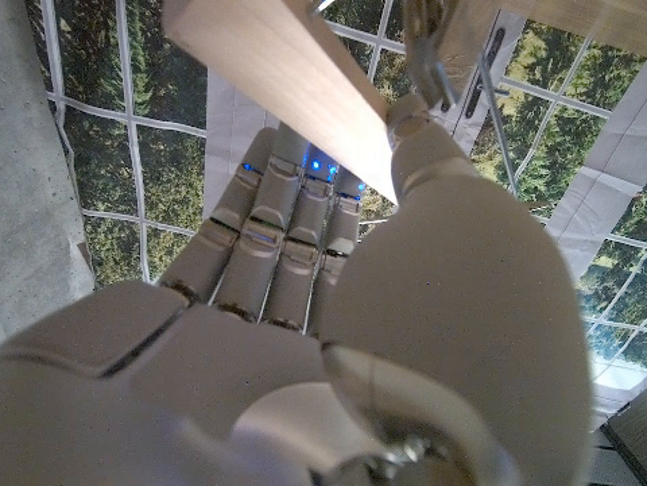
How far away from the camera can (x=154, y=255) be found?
0.674 m

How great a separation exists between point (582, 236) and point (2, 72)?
1.134 meters

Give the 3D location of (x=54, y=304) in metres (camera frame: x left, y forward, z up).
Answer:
(0.636, 0.694, -0.135)

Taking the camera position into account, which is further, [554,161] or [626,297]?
[626,297]

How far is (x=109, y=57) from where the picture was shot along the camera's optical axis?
0.492 m

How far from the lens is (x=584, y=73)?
1.733 ft

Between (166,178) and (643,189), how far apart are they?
97.2 cm

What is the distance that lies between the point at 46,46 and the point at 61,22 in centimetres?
4.8

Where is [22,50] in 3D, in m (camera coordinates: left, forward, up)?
(0.488, 0.489, 0.287)

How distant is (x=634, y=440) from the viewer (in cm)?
167.6

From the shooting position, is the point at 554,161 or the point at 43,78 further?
the point at 554,161

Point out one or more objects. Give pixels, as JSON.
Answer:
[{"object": "wooden stick", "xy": [286, 81]}, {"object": "hand stand tall paned windows", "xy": [126, 149]}]

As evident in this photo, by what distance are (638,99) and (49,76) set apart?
1028mm

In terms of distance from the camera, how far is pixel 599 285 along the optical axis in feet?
2.397

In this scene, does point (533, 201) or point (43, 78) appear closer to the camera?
point (43, 78)

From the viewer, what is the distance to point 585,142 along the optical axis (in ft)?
1.911

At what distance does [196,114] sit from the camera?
21.38 inches

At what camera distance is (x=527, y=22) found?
49.0cm
